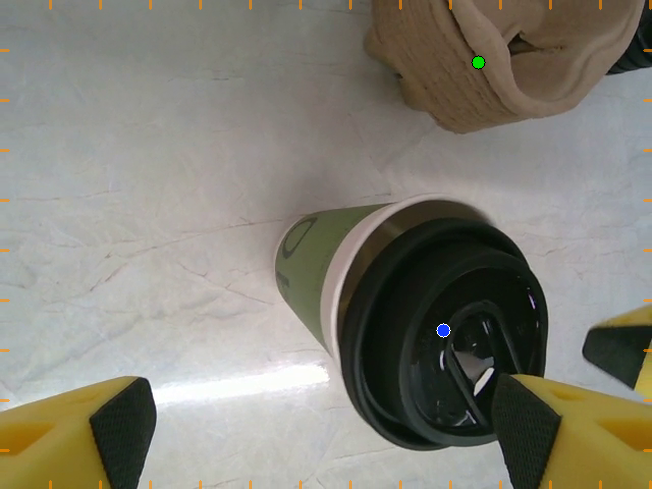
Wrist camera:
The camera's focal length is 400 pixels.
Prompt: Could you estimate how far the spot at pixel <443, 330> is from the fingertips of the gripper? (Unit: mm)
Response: Estimated at 56mm.

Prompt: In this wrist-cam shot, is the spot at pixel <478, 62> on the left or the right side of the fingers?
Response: Right, no doubt.

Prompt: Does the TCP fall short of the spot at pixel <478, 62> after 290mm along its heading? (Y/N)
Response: N.

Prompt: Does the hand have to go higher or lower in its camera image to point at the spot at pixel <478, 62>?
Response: Should be up.

